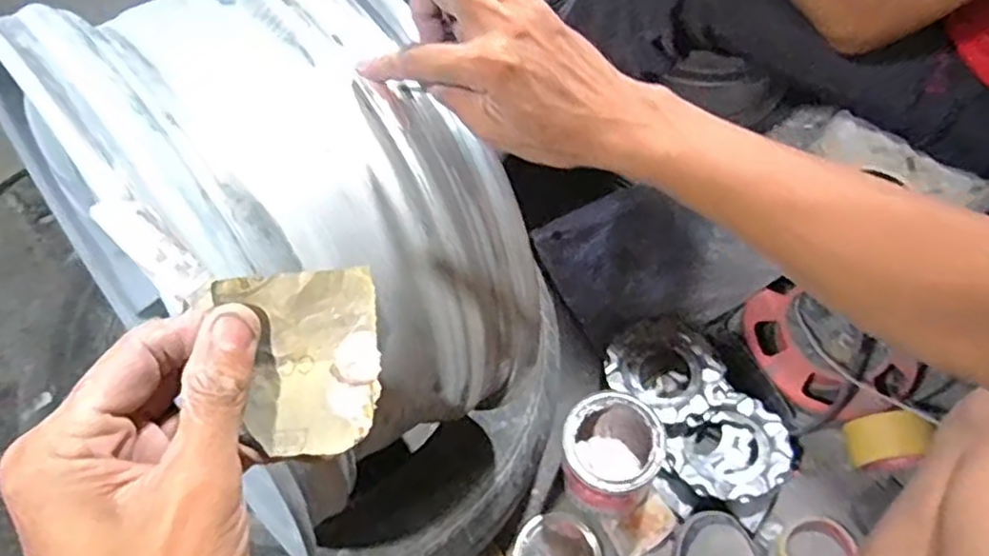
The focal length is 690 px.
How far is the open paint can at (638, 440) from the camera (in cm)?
78.5
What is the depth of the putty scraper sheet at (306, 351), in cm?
24.4
